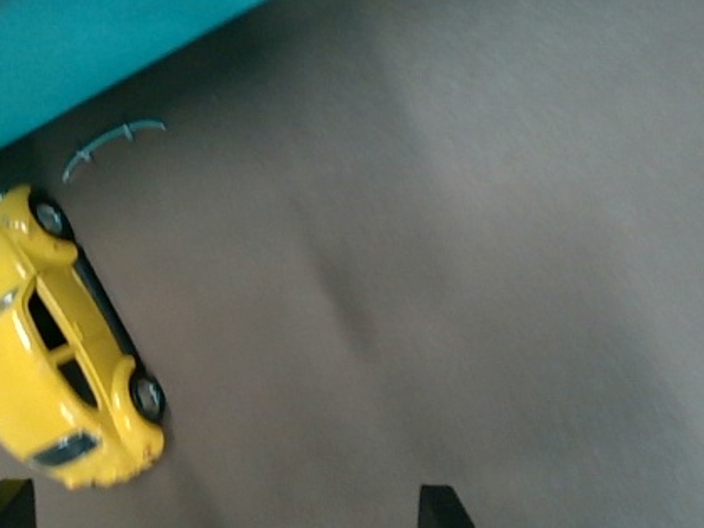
Which way should the camera pan to bring the yellow beetle car to the middle of the frame: right or left?
Answer:
Left.
Say someone nudges the yellow beetle car straight toward the middle of the picture. Would it slide right or left?
Answer:
Right.
